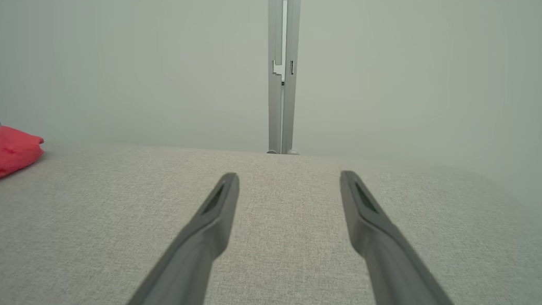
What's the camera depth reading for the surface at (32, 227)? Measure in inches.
11.4
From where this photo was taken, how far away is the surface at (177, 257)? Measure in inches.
2.7
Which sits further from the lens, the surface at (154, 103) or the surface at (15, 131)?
surface at (154, 103)
